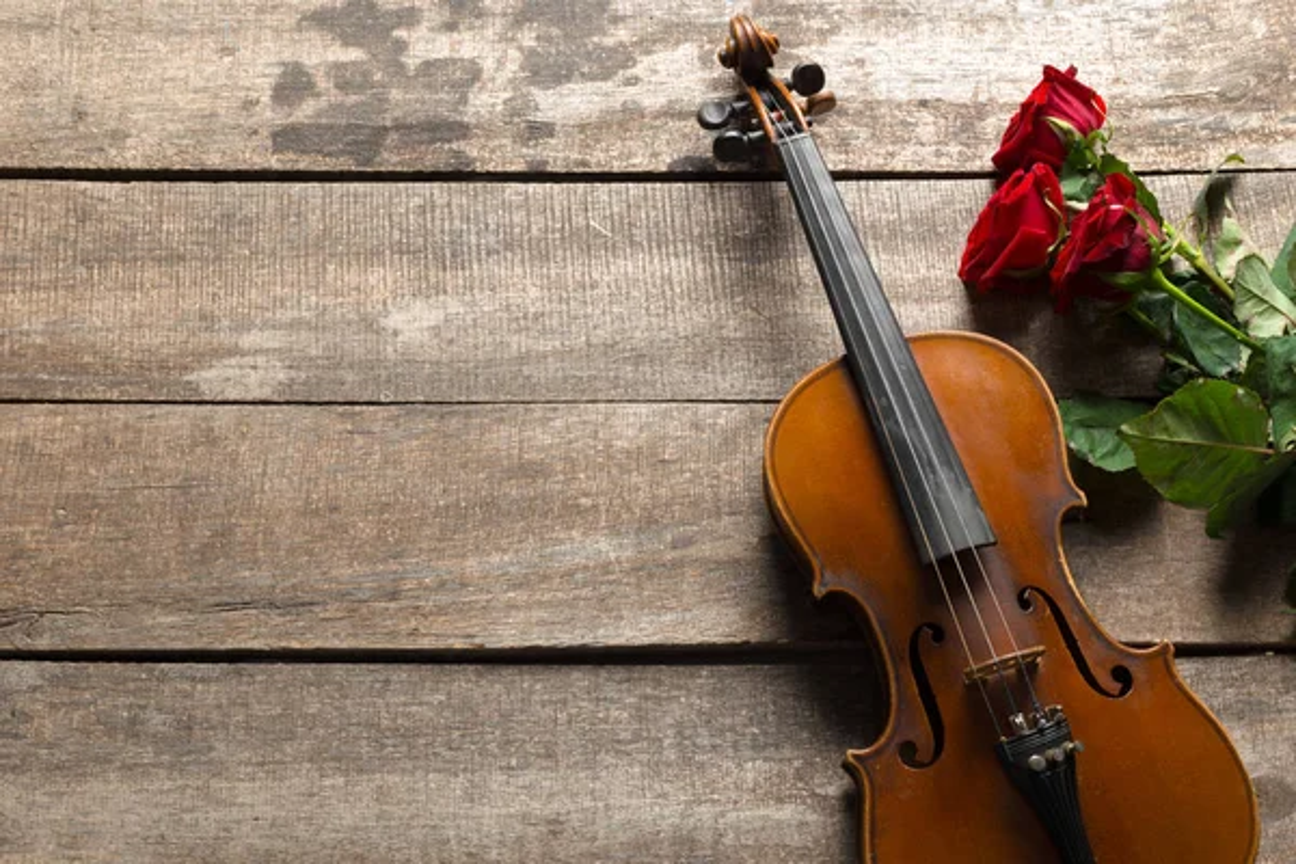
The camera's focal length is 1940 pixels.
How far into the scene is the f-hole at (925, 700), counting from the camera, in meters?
Roughly 1.051 m from the viewpoint.
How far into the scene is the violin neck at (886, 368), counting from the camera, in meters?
Roughly 1.097 m from the viewpoint.
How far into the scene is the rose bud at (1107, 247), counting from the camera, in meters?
Roughly 1.126 m from the viewpoint.
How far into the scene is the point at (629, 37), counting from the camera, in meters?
Roughly 1.272 m from the viewpoint.
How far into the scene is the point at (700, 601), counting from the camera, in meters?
Roughly 1.168 m from the viewpoint.
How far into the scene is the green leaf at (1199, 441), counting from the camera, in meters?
Roughly 1.081 m from the viewpoint.
